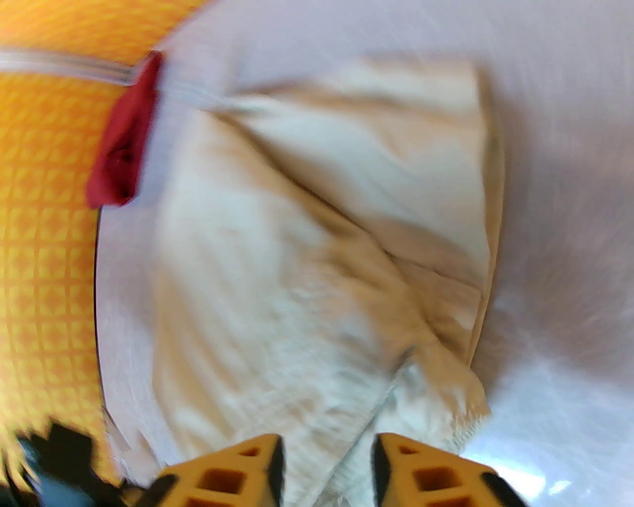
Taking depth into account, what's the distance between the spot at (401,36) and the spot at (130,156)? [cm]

~36.0 cm

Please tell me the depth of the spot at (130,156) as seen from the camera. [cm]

~35.6 cm

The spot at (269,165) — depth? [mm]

~188 mm

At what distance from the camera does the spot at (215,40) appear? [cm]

~26.2 cm

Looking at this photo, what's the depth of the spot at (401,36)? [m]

~0.143 m

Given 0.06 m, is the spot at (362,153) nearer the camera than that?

no

